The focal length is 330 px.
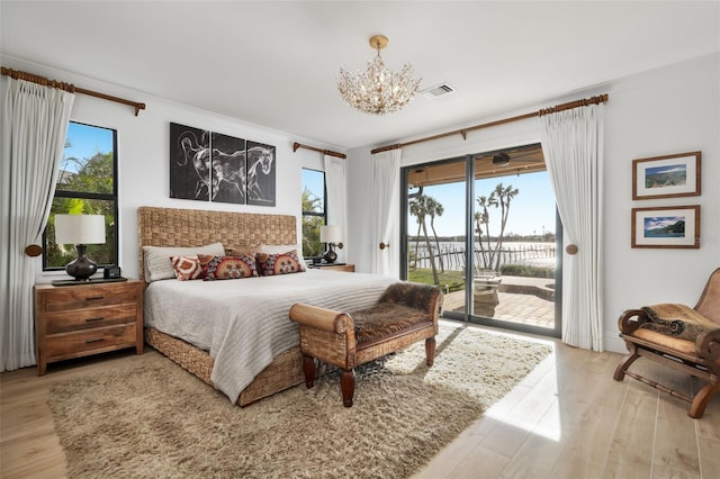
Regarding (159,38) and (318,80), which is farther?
(318,80)

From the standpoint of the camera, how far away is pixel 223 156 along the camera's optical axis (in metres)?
4.26

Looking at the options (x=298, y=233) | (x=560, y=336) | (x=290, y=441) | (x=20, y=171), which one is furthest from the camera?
(x=298, y=233)

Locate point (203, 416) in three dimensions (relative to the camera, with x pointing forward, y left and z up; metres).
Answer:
(2.05, 0.97, -1.10)

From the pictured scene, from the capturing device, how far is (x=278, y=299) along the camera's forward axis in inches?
92.7

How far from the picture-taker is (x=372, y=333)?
2.31 meters

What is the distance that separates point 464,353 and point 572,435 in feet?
4.33

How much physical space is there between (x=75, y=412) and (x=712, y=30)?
5.22 metres

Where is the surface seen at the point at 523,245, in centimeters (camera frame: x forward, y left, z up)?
(412, -204, -8)

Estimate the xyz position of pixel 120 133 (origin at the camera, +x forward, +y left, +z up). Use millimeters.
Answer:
(3473, 2508, 1116)

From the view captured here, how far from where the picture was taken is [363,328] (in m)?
2.30

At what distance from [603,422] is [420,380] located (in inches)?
45.4

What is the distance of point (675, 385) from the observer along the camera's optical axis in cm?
251

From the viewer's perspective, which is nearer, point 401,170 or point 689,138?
point 689,138

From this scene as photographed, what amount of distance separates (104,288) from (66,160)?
1367mm

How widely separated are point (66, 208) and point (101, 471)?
2713mm

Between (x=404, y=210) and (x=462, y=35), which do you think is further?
(x=404, y=210)

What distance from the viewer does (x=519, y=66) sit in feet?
9.80

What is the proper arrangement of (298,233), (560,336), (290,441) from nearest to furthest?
(290,441)
(560,336)
(298,233)

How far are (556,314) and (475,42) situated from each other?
9.79ft

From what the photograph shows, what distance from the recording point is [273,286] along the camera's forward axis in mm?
2932

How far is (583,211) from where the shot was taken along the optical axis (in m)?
3.43

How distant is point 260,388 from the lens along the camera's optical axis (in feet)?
7.26
